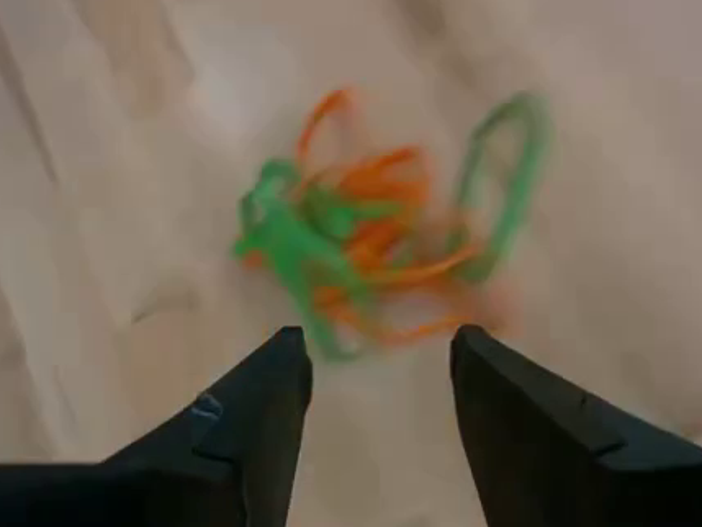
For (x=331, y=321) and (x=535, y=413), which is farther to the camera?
(x=331, y=321)

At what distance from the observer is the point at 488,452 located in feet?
0.287

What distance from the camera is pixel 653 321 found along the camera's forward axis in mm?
190

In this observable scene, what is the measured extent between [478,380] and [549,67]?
6.76 inches

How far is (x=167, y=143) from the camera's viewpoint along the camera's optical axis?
245mm

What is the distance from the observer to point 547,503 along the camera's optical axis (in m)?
0.070

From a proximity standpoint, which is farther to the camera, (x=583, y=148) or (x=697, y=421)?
(x=583, y=148)

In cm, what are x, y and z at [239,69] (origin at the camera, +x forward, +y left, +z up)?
(24.6, 5.2, 9.0)

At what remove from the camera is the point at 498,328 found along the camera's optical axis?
0.656 ft

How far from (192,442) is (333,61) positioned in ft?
0.685

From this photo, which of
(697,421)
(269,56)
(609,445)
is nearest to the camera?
(609,445)

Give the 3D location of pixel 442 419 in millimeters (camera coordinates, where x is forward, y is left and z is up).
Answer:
(197, -34, -57)

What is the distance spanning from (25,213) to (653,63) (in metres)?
0.284

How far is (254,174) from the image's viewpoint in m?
0.233

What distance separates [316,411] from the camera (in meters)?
0.207

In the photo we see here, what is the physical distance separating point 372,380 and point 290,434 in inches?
4.78

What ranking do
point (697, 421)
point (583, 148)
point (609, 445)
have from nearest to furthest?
point (609, 445)
point (697, 421)
point (583, 148)

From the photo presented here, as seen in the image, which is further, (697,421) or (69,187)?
(69,187)

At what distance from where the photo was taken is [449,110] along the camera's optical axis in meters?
0.222

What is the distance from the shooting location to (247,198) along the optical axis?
229 mm

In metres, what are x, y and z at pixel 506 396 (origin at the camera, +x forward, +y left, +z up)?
(0.080, -0.023, -0.020)

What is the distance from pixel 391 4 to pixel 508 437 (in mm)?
212

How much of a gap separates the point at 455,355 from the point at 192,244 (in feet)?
0.524
